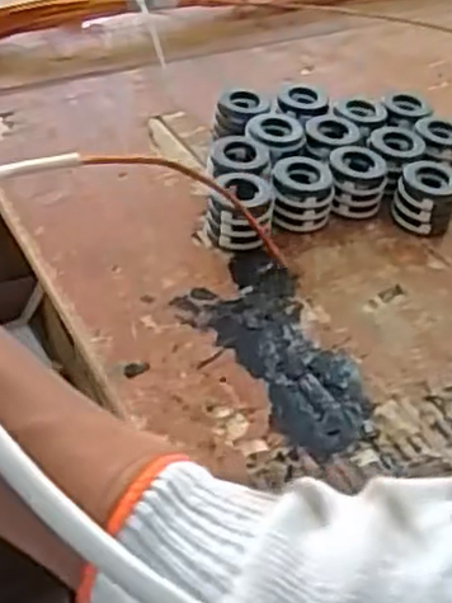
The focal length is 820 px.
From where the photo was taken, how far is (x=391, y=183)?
679 mm

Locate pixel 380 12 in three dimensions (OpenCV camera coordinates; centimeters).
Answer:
(19.5, -36.4, 98.9)

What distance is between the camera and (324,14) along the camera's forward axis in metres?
0.968

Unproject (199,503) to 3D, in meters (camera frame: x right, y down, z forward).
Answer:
(-0.008, 0.063, 0.276)

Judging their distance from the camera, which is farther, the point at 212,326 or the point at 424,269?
the point at 424,269

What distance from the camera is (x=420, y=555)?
244mm

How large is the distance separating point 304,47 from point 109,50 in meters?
0.219

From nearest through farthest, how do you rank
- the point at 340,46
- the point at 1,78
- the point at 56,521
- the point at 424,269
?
1. the point at 56,521
2. the point at 424,269
3. the point at 1,78
4. the point at 340,46

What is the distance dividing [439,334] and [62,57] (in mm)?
486

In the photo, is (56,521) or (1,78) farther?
(1,78)

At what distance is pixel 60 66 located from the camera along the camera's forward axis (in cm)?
81.2

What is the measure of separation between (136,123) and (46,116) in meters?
0.084

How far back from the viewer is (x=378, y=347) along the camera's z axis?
0.568m

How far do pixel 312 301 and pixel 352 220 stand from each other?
4.24 inches

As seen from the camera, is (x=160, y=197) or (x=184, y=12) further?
(x=184, y=12)

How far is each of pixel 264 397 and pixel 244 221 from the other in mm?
139

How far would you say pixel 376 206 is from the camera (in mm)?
669

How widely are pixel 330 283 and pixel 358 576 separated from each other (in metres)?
0.386

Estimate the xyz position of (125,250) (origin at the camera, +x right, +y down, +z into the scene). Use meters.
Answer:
(-0.074, -0.039, 0.606)

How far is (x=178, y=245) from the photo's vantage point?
2.036ft

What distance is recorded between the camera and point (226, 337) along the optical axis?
0.561m

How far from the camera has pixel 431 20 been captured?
0.984 meters

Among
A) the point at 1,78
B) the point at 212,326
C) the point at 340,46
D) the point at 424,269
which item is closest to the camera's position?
the point at 212,326
